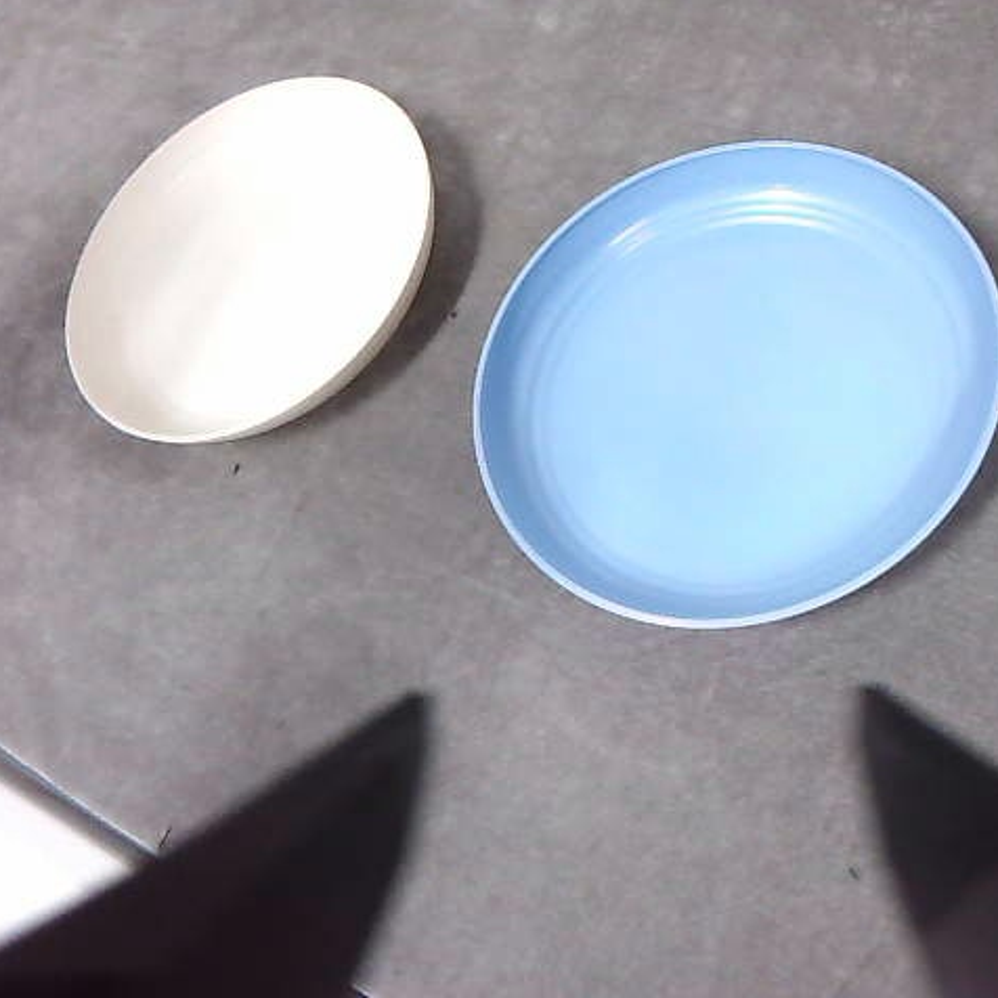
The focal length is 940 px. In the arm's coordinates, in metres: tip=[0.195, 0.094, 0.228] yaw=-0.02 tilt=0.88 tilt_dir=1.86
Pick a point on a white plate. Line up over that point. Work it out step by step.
White plate: at (250, 269)
Spot straight below the gripper: (863, 859)
Error right in the picture ≈ -0.269 m
Error up in the picture ≈ 0.275 m
Picture right, in the arm's axes = (cos(yaw), sin(yaw)) = (cos(-0.02), sin(-0.02)) = (1.000, -0.020)
Picture up, in the arm's axes = (-sin(yaw), cos(yaw)) = (0.020, 1.000)
Move = error right * picture right + error up * picture up = -0.269 * (1.000, -0.020) + 0.275 * (0.020, 1.000) = (-0.264, 0.280) m
New position = tip + move = (0.195, 0.094) + (-0.264, 0.280) = (-0.069, 0.374) m
Length of the move = sqrt((-0.264)^2 + 0.280^2) = 0.385 m
Lined up before the move (within 0.02 m)? 0.385 >= 0.02, so no
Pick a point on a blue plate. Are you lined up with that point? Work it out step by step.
Blue plate: at (743, 374)
Spot straight below the gripper: (863, 859)
Error right in the picture ≈ -0.028 m
Error up in the picture ≈ 0.176 m
Picture right, in the arm's axes = (cos(yaw), sin(yaw)) = (cos(-0.02), sin(-0.02)) = (1.000, -0.020)
Picture up, in the arm's axes = (-sin(yaw), cos(yaw)) = (0.020, 1.000)
Move = error right * picture right + error up * picture up = -0.028 * (1.000, -0.020) + 0.176 * (0.020, 1.000) = (-0.024, 0.177) m
New position = tip + move = (0.195, 0.094) + (-0.024, 0.177) = (0.171, 0.271) m
Length of the move = sqrt((-0.024)^2 + 0.177^2) = 0.179 m
Lined up (within 0.02 m)? 0.179 >= 0.02, so no
